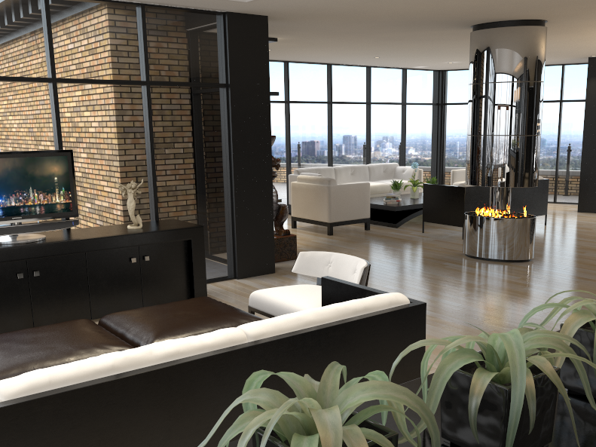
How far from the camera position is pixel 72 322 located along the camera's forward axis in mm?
4086

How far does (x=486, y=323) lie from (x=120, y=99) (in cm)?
390

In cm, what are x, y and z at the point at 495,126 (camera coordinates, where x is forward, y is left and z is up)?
(767, -228, 112)

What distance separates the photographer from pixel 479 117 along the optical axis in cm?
781

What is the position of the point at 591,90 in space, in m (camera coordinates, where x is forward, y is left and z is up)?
(11.72, -5.18, 2.35)

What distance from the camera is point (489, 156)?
306 inches

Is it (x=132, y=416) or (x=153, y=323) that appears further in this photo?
(x=153, y=323)

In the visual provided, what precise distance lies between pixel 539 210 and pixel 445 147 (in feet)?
14.7

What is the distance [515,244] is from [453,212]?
185cm

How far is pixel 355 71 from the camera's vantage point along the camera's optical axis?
43.0 feet

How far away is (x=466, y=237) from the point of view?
8.16 metres

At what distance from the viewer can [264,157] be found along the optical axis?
7250 millimetres

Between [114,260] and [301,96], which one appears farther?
[301,96]

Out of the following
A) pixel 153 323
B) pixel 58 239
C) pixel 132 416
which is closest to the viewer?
pixel 132 416

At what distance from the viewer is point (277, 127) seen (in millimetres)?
12185

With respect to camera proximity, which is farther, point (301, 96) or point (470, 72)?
point (301, 96)

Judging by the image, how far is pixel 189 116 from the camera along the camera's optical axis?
681 cm

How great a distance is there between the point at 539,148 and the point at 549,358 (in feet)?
22.9

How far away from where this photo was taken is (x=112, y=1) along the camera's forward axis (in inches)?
244

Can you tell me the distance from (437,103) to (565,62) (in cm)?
273

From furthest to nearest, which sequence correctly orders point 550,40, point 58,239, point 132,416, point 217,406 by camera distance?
1. point 550,40
2. point 58,239
3. point 217,406
4. point 132,416

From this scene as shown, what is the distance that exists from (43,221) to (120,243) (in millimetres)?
645

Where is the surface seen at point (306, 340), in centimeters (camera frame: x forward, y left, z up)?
(289, -4, -51)
